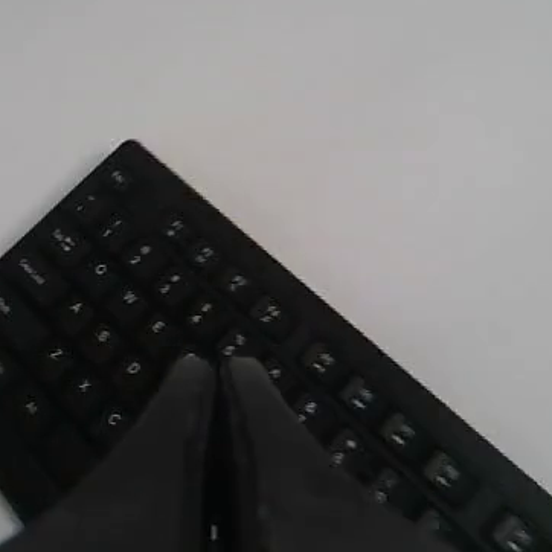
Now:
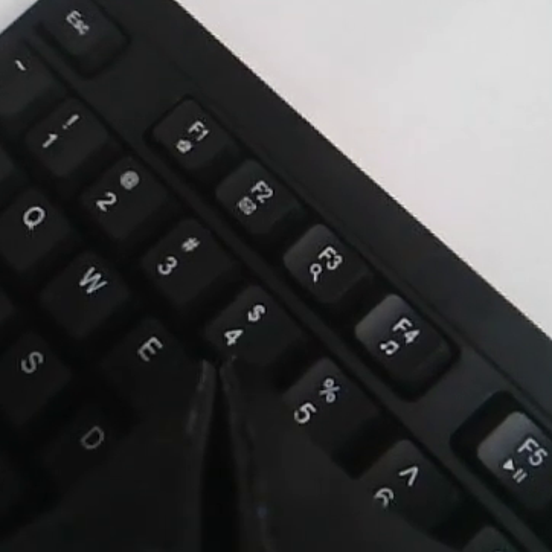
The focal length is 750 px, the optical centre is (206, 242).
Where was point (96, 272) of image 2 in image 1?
[132, 293]
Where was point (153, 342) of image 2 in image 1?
[159, 323]
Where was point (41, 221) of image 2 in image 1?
[105, 271]
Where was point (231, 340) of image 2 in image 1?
[195, 320]
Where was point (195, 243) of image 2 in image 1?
[178, 277]
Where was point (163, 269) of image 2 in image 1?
[163, 290]
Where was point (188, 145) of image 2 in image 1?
[173, 233]
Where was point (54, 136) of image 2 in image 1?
[109, 230]
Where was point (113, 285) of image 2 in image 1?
[140, 299]
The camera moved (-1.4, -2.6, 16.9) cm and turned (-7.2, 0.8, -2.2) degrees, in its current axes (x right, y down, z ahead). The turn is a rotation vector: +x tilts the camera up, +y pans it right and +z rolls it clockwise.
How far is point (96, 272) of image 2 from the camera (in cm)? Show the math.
Match in image 1: (132, 293)
Lens distortion: small
Without the rotation = (132, 293) rotated by (7.2, -0.8, 2.2) degrees = (121, 196)
Disparity in y = 196 - 272 = -76 px
Pixels from centre = 196 - 242 = -46 px
Depth = (focal length * move down - pixels from centre * move ahead) / disparity = (750 * (-2.6) - (-46) * 16.9) / (-76) = (-1950 - (-777.4)) / (-76) = -1172.6 / (-76) = 15.4 cm
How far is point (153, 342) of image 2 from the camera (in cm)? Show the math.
Match in image 1: (159, 323)
Lens distortion: small
Without the rotation = (159, 323) rotated by (7.2, -0.8, 2.2) degrees = (147, 226)
Disparity in y = 226 - 342 = -116 px
Pixels from centre = 226 - 242 = -16 px
Depth = (focal length * move down - pixels from centre * move ahead) / disparity = (750 * (-2.6) - (-16) * 16.9) / (-116) = (-1950 - (-270.4)) / (-116) = -1679.6 / (-116) = 14.5 cm
